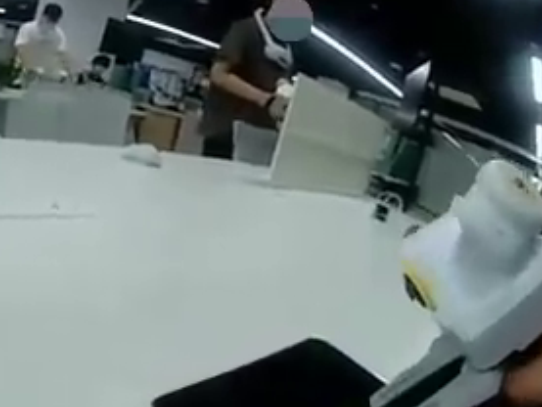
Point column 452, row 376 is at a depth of 18.0cm.
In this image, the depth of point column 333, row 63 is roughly 549.3cm.
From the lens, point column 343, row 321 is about 53.8cm away.
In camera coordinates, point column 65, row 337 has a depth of 30.3cm.
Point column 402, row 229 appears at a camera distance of 148.3cm.
